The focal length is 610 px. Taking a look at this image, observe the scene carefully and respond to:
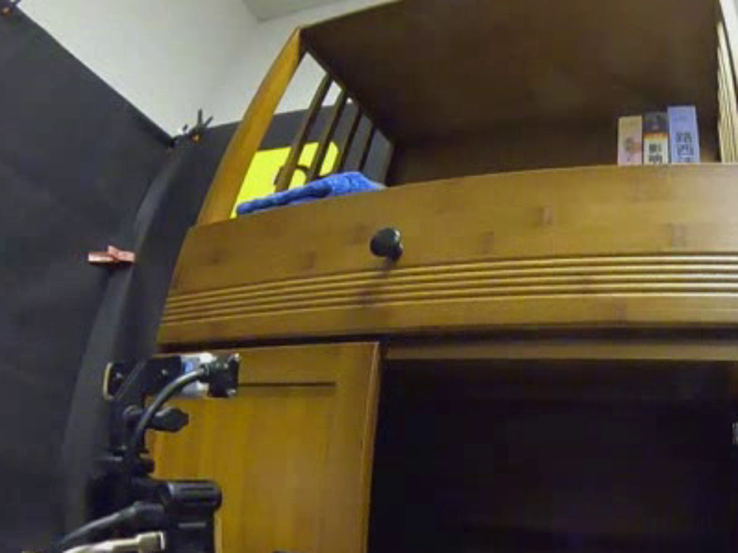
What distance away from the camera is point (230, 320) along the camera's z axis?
56.2cm

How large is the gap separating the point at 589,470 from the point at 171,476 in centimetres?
49.7

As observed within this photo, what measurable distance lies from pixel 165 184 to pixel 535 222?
1241mm

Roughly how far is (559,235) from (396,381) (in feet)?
0.763

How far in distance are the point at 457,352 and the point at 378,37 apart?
0.670 m

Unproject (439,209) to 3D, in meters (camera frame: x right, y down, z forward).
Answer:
(0.056, -0.064, 0.499)

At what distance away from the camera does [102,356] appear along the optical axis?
4.008 feet

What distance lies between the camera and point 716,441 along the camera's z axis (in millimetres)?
604

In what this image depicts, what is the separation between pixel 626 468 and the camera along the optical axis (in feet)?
2.096

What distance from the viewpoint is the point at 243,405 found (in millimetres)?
514

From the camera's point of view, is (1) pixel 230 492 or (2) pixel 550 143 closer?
(1) pixel 230 492

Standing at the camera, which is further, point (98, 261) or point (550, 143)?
point (98, 261)

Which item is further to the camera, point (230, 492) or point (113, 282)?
point (113, 282)

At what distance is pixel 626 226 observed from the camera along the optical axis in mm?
403

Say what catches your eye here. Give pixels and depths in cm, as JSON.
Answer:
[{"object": "black round knob", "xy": [387, 241], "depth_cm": 48.1}, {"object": "tall wooden double-door shoe cabinet", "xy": [489, 270], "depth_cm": 44.2}]

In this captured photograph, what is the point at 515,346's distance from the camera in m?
0.412

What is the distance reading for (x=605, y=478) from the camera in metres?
0.645

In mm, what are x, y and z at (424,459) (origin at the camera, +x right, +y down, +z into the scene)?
(69, 280, 770)
